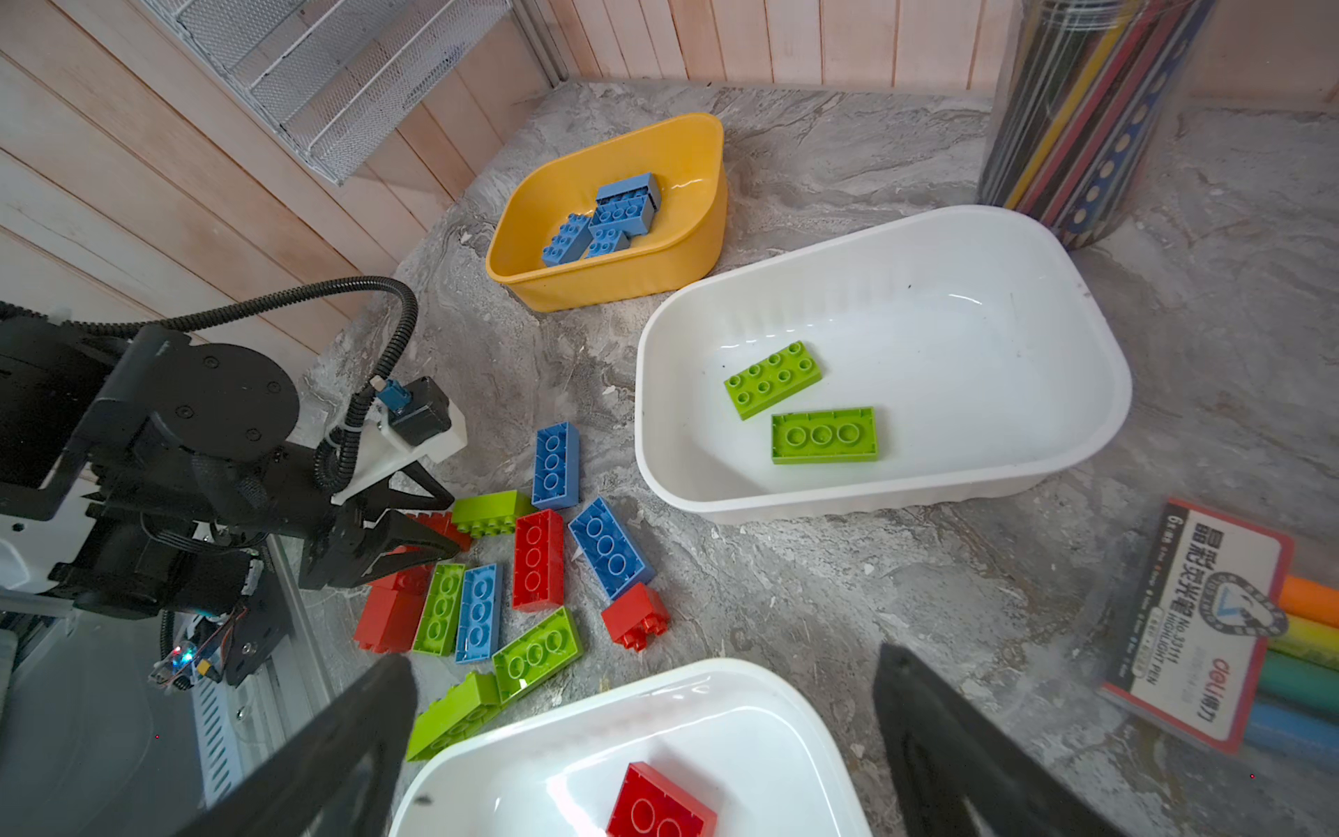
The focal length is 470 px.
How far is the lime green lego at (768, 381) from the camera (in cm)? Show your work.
Real size ≈ 6.4 cm
Edges: (731, 402), (812, 358)
Size in the image = sqrt((812 - 731)^2 + (402 - 358)^2) = 92 px
Depth = focal length * real size / size in the image = 470 * 6.4 / 92 = 32.7 cm
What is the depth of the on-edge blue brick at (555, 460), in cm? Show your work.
Real size ≈ 7.0 cm
Edges: (555, 425), (555, 508)
Size in the image = 508 - 425 = 83 px
Depth = focal length * real size / size in the image = 470 * 7.0 / 83 = 39.6 cm
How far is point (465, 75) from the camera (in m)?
0.730
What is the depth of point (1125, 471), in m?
0.245
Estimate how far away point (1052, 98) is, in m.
0.250
